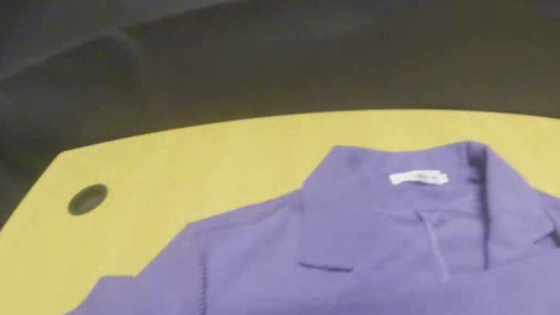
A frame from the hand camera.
How far away from the viewer does point [41, 36] sit?
A) 492 mm
B) 775 mm
Answer:
A
How far away from the viewer does point [304, 97] sit?
A) 683 mm
B) 1054 mm
C) 287 mm
D) 443 mm
Answer:
D
How far away from the viewer does point [97, 113] sit?
A) 585 mm
B) 377 mm
Answer:
A
How far away from the viewer does point [384, 58] sit?
A) 191 mm
B) 399 mm
C) 44 mm
D) 91 mm
Answer:
B
How far away from the viewer does point [68, 149] sit?
A) 1266 mm
B) 605 mm
Answer:
B
How far away from the viewer does point [314, 12] sit?
A) 792 mm
B) 180 mm
C) 1662 mm
D) 378 mm
Answer:
D
How far into the scene is point [293, 27], counting from the camera?
A) 191 mm
B) 391 mm
Answer:
B
How far does point [97, 113] sit from point [304, 97]?
A) 191 mm
B) 373 mm
Answer:
B
